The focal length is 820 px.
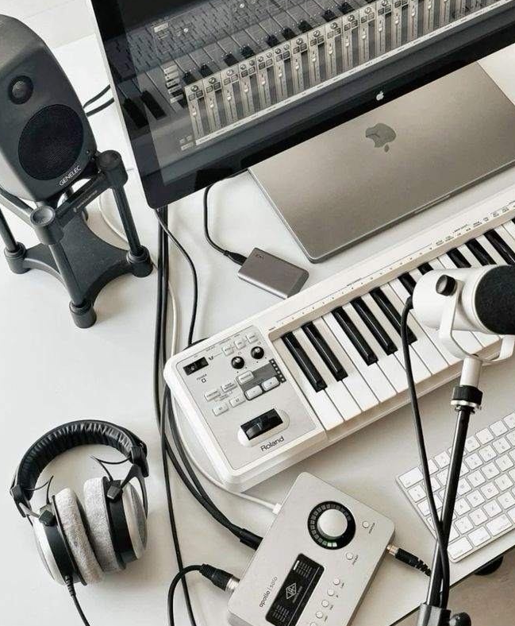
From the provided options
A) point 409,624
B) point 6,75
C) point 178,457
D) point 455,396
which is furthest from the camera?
point 409,624

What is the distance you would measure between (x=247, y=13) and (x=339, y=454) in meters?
0.47

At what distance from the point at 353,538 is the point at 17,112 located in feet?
1.74

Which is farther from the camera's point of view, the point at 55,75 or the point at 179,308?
the point at 179,308

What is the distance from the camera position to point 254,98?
905mm

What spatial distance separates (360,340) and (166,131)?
310 millimetres

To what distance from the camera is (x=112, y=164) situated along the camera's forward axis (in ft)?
2.97

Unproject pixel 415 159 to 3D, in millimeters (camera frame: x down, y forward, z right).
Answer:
(-197, 1055, 203)

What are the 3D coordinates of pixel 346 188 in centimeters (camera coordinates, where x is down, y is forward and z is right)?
(-16, 104, 11)

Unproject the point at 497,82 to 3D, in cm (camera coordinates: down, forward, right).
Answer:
(-32, 114, 33)

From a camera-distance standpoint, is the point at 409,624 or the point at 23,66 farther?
the point at 409,624

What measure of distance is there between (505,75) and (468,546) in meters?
0.67

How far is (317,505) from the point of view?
0.83m

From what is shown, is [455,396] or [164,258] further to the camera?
[164,258]

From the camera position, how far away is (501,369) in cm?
94

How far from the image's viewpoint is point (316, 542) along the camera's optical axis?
2.64 ft

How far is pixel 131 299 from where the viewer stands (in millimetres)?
1020

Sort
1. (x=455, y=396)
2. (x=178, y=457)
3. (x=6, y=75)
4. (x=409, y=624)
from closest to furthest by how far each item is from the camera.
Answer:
(x=455, y=396), (x=6, y=75), (x=178, y=457), (x=409, y=624)

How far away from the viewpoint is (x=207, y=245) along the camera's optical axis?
1.05 metres

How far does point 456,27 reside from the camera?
3.16ft

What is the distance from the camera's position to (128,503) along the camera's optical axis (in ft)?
2.65

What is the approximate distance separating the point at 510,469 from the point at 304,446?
215mm

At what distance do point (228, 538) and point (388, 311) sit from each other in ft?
1.00
